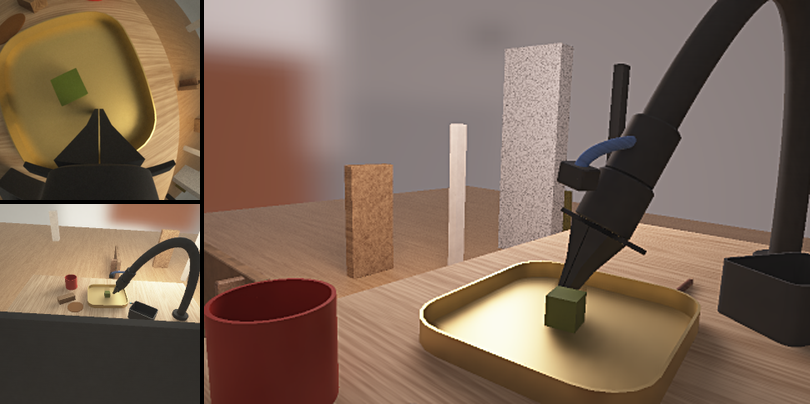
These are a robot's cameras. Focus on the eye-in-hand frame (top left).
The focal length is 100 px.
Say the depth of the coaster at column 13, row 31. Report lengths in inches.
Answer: 4.3 inches
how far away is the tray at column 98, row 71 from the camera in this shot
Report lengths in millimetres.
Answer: 148 millimetres
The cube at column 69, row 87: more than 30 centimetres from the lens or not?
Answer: no
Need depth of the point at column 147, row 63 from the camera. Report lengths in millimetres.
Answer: 173 millimetres
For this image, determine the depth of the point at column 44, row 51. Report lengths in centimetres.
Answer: 12.9 centimetres
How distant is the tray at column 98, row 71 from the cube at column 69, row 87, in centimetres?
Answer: 6.1 centimetres
